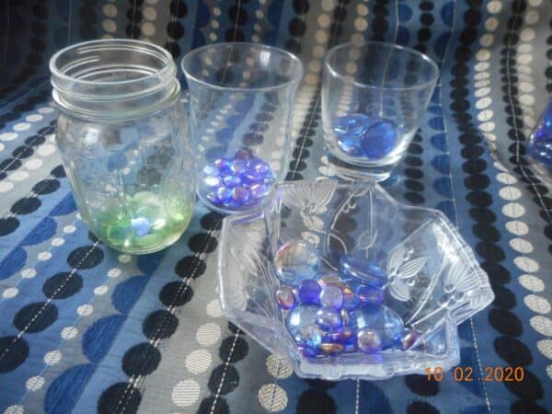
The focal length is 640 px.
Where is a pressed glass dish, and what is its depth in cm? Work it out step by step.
Pixel: (367, 237)
Endpoints: (221, 246), (491, 298)
Size in pixels = sqrt((491 - 221)^2 + (298 - 246)^2) = 275 px
Physical size ≈ 15.9 cm
Distance from the camera = focal length * physical size / size in pixels = 640 * 15.9 / 275 = 37.0 cm
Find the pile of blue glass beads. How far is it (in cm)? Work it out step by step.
Pixel: (337, 304)
Endpoints: (274, 263), (408, 348)
Size in pixels = sqrt((408 - 274)^2 + (348 - 263)^2) = 159 px
Physical size ≈ 8.9 cm
Distance from the camera = focal length * physical size / size in pixels = 640 * 8.9 / 159 = 35.8 cm
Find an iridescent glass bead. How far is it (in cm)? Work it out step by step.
Pixel: (362, 270)
Endpoints: (339, 263), (386, 280)
Size in pixels = sqrt((386 - 339)^2 + (280 - 263)^2) = 50 px
Physical size ≈ 2.9 cm
Distance from the camera = focal length * physical size / size in pixels = 640 * 2.9 / 50 = 37.1 cm
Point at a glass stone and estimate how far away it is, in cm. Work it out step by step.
Pixel: (378, 323)
Endpoints: (350, 312), (401, 333)
Size in pixels = sqrt((401 - 350)^2 + (333 - 312)^2) = 55 px
Physical size ≈ 3.0 cm
Distance from the camera = focal length * physical size / size in pixels = 640 * 3.0 / 55 = 34.9 cm
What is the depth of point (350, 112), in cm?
48.3
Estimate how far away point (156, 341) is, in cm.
35.1
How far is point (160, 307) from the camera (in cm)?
36.9
